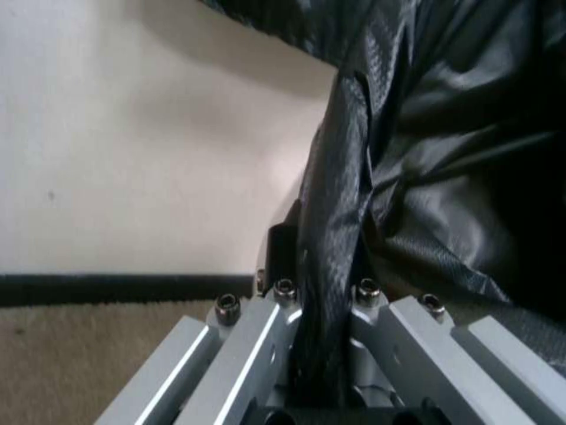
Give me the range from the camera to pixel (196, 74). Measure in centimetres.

roughly 33.1 cm

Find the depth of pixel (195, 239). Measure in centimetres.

roughly 49.7 cm

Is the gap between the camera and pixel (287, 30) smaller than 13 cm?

no

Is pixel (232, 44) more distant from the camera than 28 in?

no

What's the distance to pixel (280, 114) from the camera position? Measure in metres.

roughly 0.405 m

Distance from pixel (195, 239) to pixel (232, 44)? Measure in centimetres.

roughly 26.4 cm

